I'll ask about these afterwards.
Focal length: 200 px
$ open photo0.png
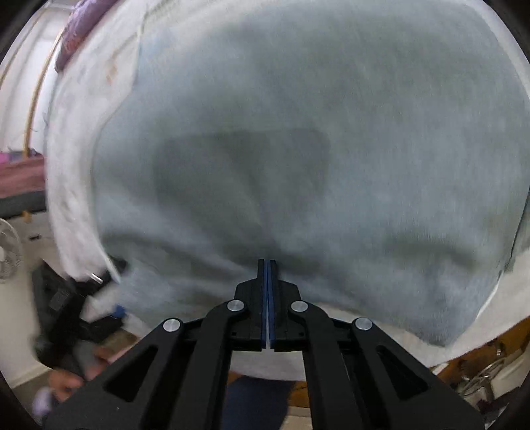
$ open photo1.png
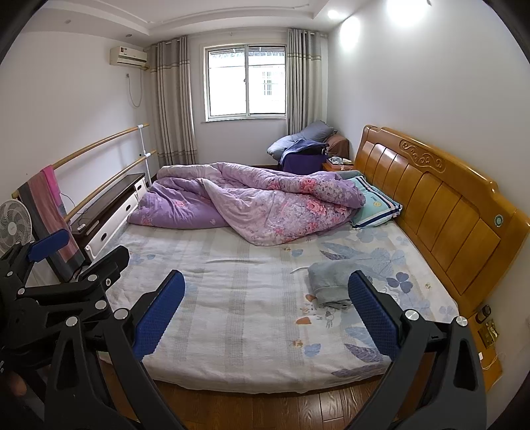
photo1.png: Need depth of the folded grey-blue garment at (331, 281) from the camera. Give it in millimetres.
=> About 836 millimetres from the camera.
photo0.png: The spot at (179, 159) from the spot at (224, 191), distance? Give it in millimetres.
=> Around 46 millimetres, point to point.
